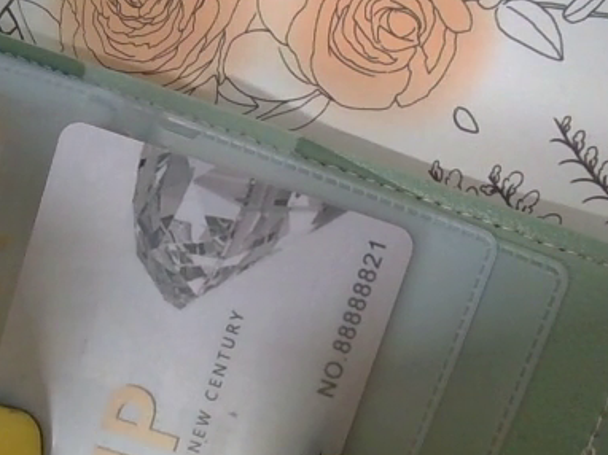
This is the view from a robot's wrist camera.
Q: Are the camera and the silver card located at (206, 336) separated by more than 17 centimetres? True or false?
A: False
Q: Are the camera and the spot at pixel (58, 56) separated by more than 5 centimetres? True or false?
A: True
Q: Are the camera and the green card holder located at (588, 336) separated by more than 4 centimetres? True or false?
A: True
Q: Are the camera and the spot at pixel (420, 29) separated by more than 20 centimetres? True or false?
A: False
